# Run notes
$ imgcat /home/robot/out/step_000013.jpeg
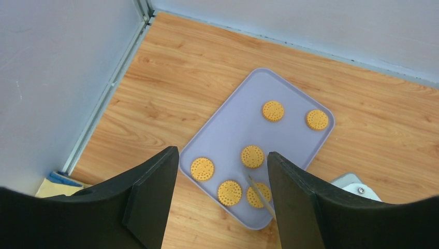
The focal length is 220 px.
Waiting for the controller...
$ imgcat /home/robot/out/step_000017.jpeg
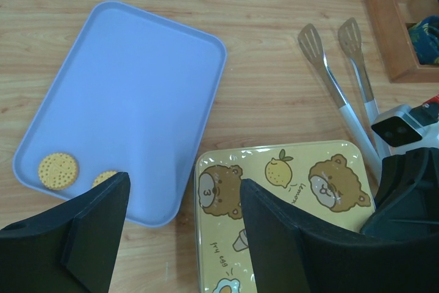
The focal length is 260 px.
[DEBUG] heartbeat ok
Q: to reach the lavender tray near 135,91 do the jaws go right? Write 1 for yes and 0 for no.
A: 0
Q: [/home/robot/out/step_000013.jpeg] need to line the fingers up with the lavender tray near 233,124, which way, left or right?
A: Right
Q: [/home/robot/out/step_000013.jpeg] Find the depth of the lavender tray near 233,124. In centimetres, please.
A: 49.0 cm
